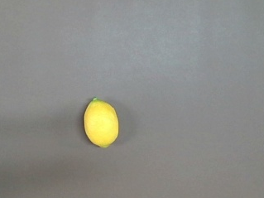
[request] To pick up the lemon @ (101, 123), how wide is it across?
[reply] 6.3 cm.
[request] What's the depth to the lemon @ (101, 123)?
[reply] 55.4 cm.
